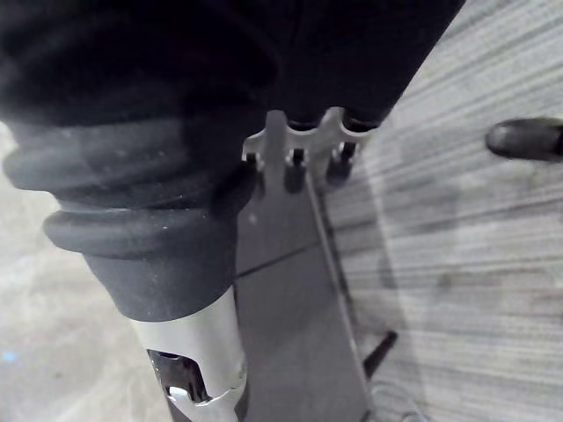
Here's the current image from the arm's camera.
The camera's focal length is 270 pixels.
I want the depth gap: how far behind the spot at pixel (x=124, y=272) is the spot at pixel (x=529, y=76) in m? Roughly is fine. 0.37 metres
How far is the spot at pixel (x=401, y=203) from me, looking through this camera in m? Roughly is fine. 0.62 metres
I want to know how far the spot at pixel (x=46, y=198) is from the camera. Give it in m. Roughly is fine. 0.27 metres
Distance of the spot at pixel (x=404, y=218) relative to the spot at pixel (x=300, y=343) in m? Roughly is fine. 0.38 metres
